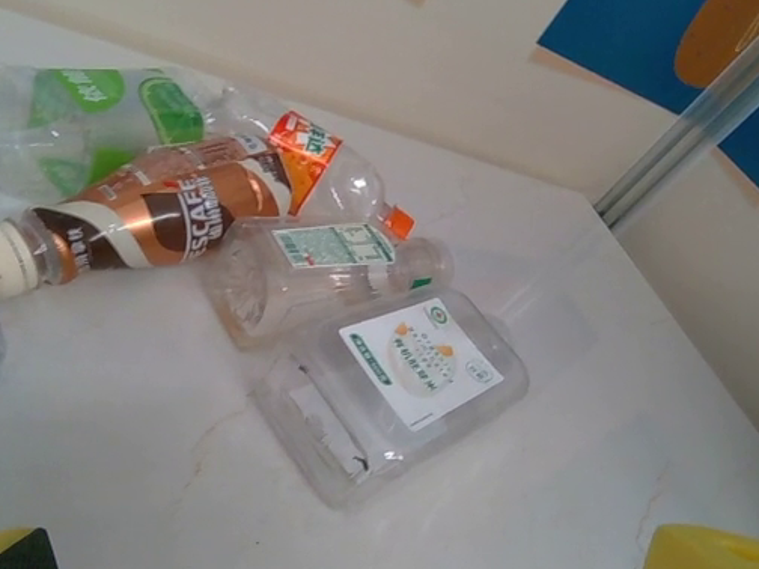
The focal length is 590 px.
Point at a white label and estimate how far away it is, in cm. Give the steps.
Location: (419, 359)
Edge pixels: (388, 314), (457, 405)
Size in the image = √((457 - 388)² + (405 - 314)²) = 114 px
True size ≈ 5.8 cm
Depth = focal length × true size / size in the image = 590 × 5.8 / 114 = 30.0 cm
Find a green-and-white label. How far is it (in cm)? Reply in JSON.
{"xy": [342, 246], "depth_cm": 31.7}
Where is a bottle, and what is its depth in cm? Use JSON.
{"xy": [47, 133], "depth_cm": 28.6}
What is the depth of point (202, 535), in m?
0.244
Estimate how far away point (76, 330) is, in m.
0.276
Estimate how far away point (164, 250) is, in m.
0.294
